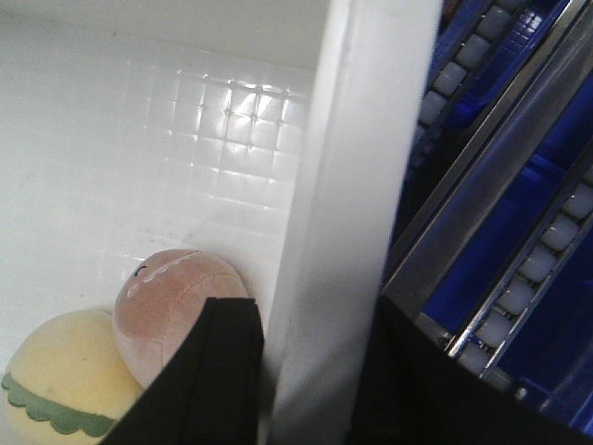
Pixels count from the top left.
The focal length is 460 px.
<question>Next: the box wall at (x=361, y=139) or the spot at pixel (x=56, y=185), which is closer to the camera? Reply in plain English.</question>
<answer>That would be the box wall at (x=361, y=139).</answer>
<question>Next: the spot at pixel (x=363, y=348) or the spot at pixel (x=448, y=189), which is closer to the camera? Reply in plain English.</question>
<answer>That would be the spot at pixel (x=363, y=348).</answer>
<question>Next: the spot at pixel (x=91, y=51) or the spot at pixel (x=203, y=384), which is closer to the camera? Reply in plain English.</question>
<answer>That would be the spot at pixel (x=203, y=384).</answer>
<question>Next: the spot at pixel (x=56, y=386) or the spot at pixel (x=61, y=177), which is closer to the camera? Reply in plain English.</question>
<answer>That would be the spot at pixel (x=56, y=386).</answer>
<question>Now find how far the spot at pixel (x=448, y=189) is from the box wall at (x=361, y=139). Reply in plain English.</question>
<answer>Straight line: 35.5 cm.</answer>
